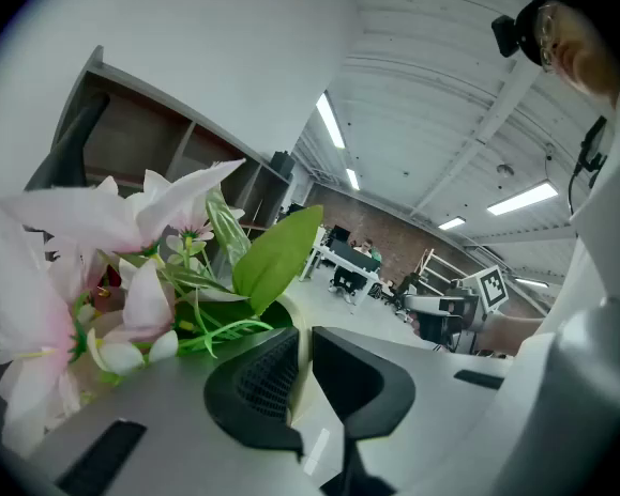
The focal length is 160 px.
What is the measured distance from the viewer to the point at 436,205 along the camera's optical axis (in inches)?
131.18

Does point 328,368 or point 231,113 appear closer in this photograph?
point 328,368

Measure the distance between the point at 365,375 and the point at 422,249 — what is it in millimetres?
5500

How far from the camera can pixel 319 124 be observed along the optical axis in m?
2.66

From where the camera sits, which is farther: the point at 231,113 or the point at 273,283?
the point at 231,113

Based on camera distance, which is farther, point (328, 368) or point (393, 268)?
point (393, 268)

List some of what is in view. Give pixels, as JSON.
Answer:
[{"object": "flowers", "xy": [121, 260]}]

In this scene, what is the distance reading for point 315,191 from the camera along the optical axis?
17.656ft

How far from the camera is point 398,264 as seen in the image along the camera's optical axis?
4627 mm

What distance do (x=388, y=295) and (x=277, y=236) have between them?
467.1 centimetres

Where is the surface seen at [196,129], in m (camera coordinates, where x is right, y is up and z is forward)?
(-0.358, 0.380, 0.377)

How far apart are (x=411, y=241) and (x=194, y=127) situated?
5411 mm

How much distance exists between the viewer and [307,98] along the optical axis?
30.83 inches

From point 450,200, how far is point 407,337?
2.89 m

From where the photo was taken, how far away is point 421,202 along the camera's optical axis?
3.52 m

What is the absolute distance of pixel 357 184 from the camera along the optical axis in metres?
4.36

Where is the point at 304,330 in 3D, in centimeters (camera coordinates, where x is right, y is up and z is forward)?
(-0.3, -5.7, 10.4)

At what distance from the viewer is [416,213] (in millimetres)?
4296
